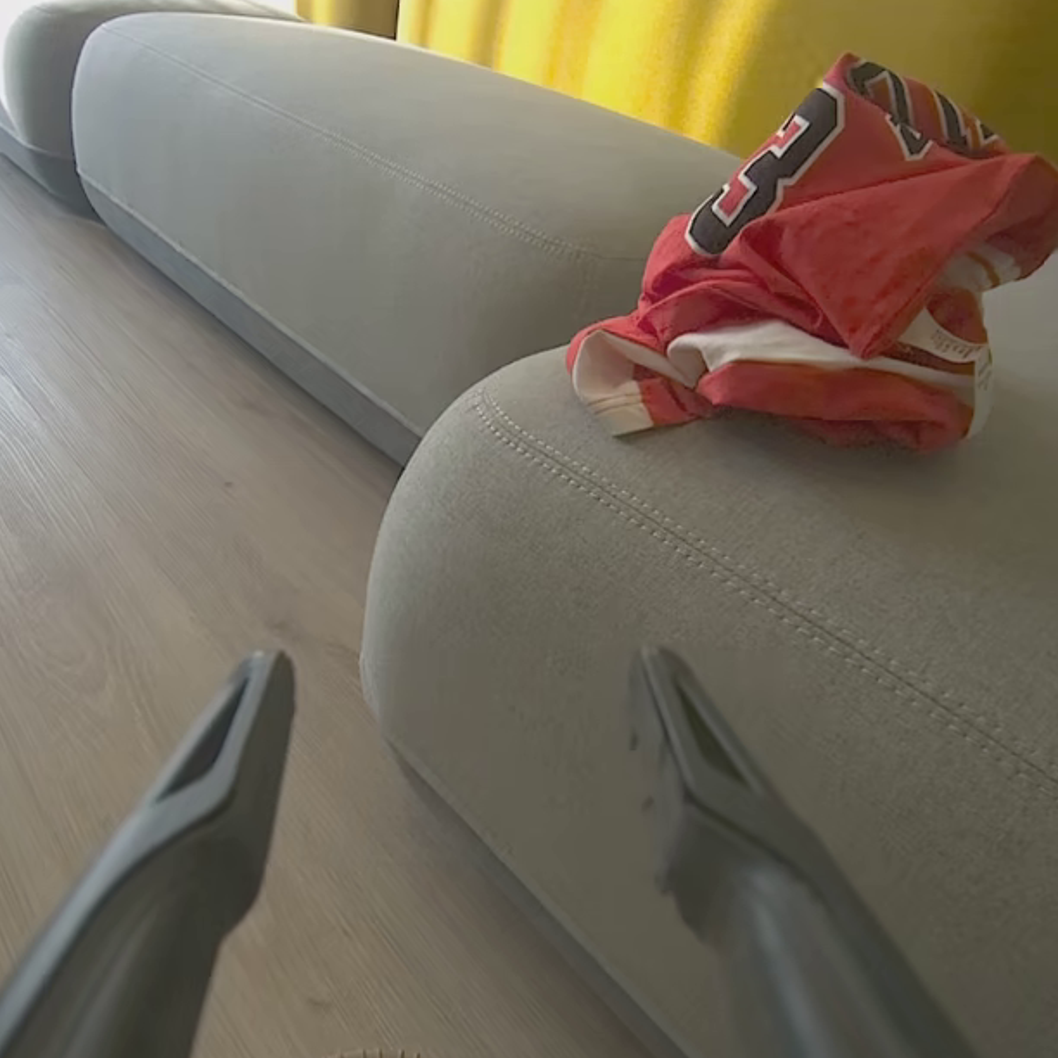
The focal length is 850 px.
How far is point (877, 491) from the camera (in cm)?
36.8
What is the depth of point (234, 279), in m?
1.067
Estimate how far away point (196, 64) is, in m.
1.091
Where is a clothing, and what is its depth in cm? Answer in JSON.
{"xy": [835, 289], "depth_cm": 34.3}
